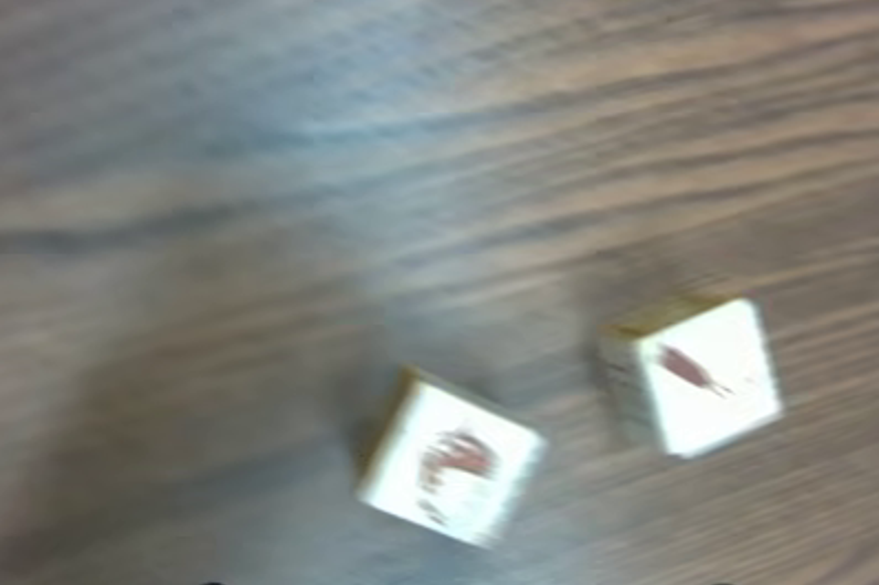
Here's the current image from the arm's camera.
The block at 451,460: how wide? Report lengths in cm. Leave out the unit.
3.4
